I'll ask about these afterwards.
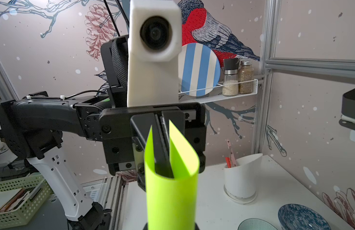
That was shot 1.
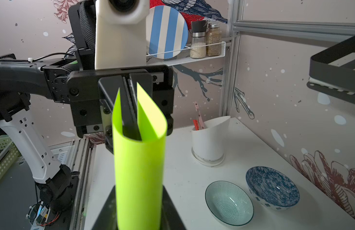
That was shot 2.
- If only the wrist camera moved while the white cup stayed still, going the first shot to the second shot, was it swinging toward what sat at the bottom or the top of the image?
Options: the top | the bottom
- the bottom
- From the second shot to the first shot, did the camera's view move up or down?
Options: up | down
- up
